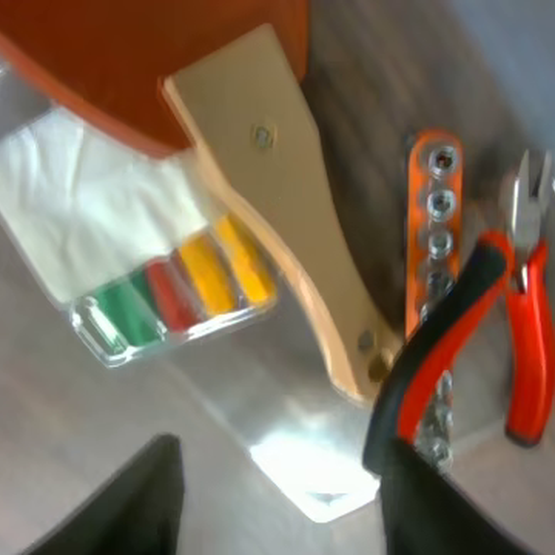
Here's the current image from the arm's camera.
does the gripper need to shift left to line up with the cutting pliers
Answer yes or no.

no

Along the gripper's pointing direction, would the cutting pliers lie beyond a 5.5in advance? Answer yes or no.

no

